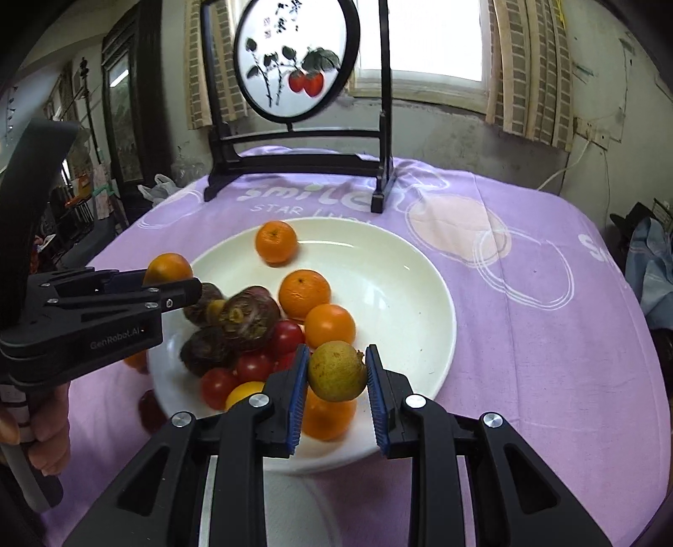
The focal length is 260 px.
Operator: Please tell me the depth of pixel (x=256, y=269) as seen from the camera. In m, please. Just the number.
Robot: 0.274
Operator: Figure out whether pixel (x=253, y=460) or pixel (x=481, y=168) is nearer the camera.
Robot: pixel (x=253, y=460)
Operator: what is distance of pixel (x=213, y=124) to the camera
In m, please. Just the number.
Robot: 0.407
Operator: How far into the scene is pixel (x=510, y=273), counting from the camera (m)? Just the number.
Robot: 0.248
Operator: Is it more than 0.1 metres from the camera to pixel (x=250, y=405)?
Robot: no
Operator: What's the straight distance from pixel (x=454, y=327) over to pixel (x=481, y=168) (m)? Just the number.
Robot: 0.957
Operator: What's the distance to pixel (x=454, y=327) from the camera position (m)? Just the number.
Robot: 0.169
